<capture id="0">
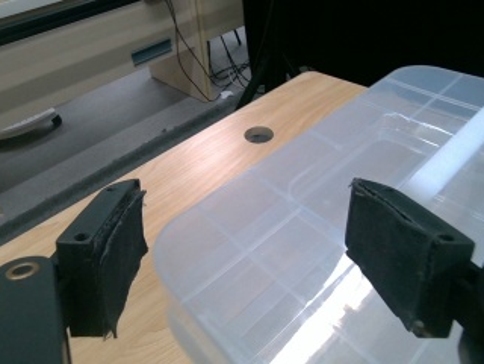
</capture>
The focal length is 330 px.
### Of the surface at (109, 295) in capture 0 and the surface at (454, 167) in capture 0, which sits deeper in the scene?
surface at (454, 167) in capture 0

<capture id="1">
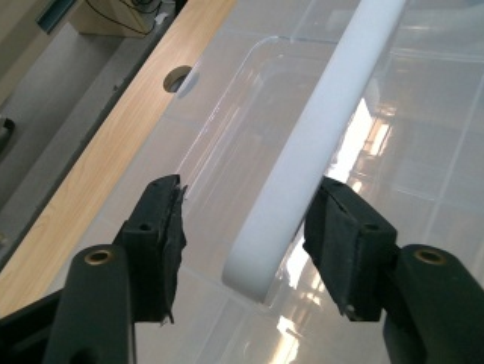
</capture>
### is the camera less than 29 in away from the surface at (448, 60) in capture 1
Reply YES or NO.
YES

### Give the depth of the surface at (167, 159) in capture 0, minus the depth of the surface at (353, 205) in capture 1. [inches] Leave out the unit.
17.4

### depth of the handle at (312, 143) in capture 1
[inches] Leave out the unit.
3.4

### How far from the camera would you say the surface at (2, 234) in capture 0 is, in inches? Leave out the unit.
47.9

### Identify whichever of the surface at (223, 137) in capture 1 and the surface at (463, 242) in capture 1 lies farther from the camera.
surface at (223, 137) in capture 1

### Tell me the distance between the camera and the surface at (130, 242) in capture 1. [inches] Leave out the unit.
2.9

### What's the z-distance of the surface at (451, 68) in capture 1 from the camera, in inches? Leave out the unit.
13.4

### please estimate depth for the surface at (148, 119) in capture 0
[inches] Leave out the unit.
69.3

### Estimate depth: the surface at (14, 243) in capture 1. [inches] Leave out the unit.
49.7

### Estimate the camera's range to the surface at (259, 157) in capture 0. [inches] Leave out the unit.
20.6

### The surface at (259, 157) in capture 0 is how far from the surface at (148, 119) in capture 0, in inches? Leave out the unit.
54.5

